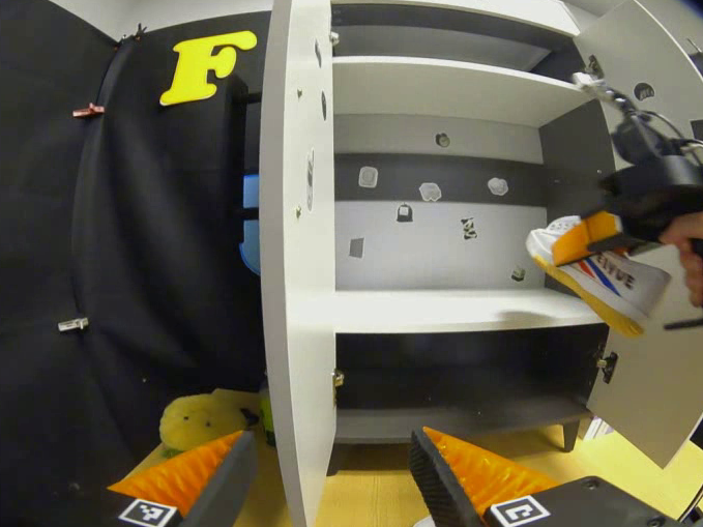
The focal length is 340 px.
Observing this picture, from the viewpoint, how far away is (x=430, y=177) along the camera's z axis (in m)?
0.69

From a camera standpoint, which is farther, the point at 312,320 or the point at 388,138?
the point at 388,138

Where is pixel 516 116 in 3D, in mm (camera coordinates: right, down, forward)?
(374, -378, 612)

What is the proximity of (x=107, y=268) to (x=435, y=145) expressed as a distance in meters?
0.94

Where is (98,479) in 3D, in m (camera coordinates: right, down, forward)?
(-0.729, 0.710, 0.539)

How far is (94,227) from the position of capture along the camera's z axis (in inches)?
29.08

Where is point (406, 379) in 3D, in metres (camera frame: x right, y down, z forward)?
(0.112, 0.260, 0.616)

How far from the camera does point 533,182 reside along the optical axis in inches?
26.79

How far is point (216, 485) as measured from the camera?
0.09 metres

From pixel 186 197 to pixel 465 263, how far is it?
0.73m

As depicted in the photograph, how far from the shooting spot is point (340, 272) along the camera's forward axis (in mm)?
716

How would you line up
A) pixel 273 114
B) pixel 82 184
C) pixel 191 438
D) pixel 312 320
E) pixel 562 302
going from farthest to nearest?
pixel 82 184 → pixel 562 302 → pixel 191 438 → pixel 312 320 → pixel 273 114

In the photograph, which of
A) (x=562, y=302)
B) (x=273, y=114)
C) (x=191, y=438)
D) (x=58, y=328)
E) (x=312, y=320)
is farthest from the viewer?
(x=58, y=328)

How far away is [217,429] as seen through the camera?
19.47 inches

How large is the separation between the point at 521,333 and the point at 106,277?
111.0 centimetres

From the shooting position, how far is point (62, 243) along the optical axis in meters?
0.65

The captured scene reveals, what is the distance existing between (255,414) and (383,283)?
18.42 inches

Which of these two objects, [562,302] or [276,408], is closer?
[276,408]

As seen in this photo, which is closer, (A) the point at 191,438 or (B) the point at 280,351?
(B) the point at 280,351

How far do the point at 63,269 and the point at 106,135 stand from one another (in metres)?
0.49

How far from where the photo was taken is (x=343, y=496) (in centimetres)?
40.9

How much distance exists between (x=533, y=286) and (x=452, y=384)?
0.34 meters

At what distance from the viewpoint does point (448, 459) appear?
0.361 feet
